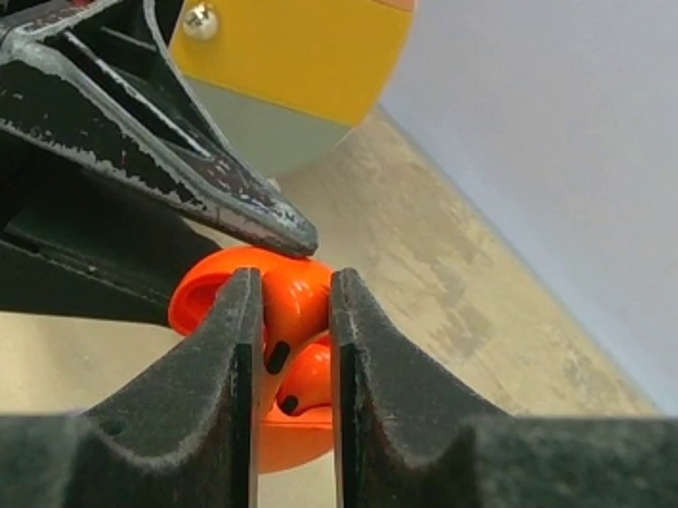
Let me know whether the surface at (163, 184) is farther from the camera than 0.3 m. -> No.
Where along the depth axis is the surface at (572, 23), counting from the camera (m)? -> 0.568 m.
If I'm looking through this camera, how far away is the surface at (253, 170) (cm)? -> 18.2 cm.
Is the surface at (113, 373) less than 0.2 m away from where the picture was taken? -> No.
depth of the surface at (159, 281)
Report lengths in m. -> 0.178 m.
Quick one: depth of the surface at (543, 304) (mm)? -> 572 mm.
